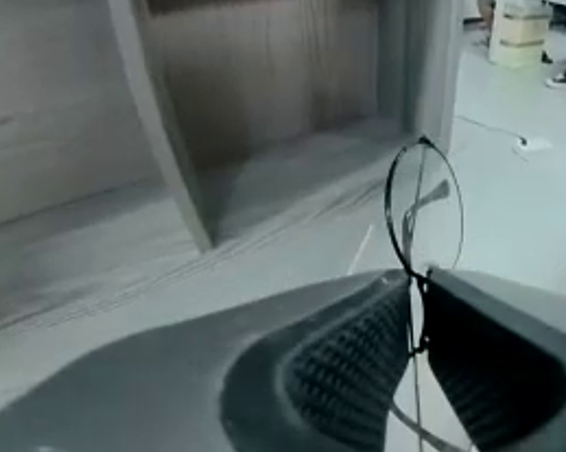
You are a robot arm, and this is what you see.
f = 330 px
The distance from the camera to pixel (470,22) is 2549 millimetres.
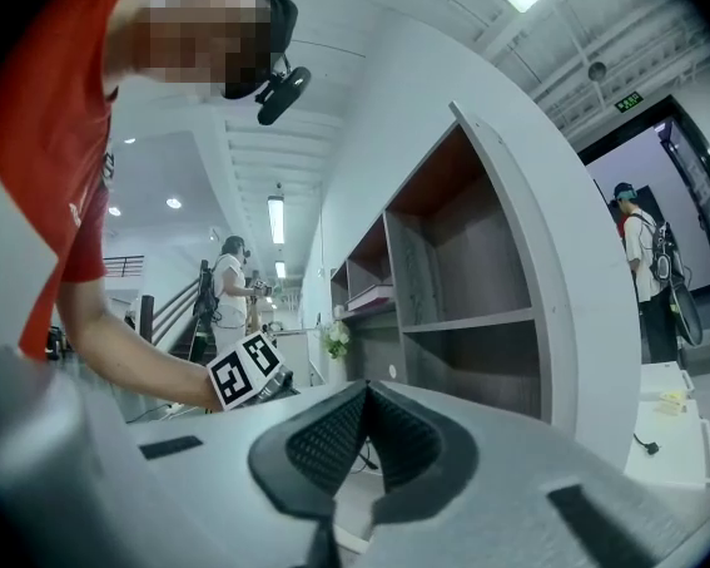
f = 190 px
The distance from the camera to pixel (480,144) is 177 millimetres.
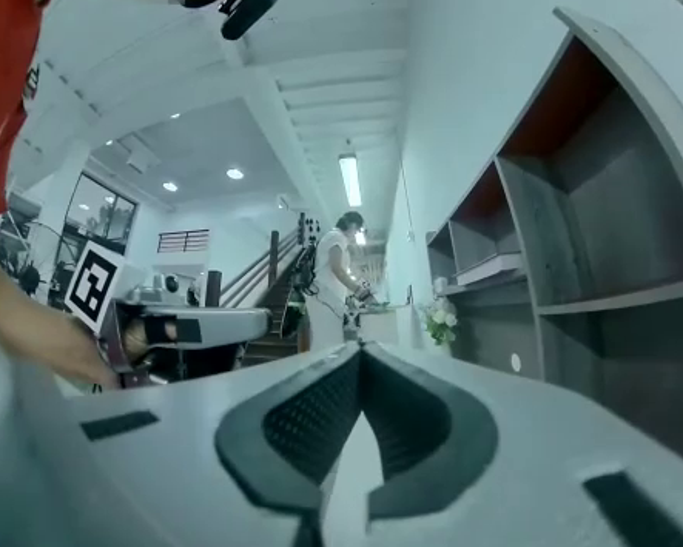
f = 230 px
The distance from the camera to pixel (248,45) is 1219 millimetres.
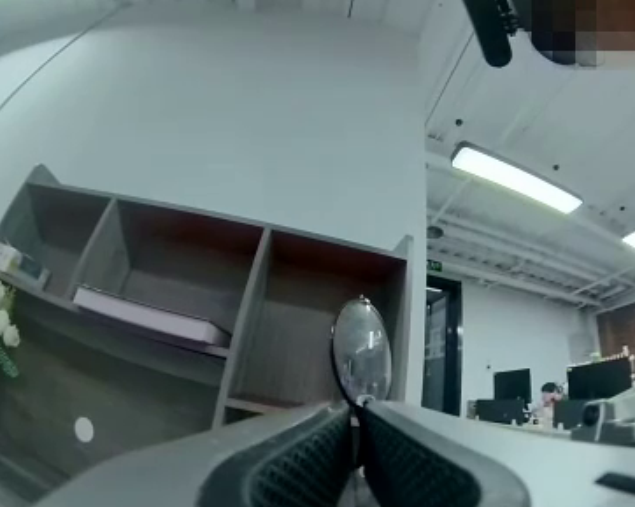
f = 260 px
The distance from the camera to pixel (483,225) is 2477 millimetres.
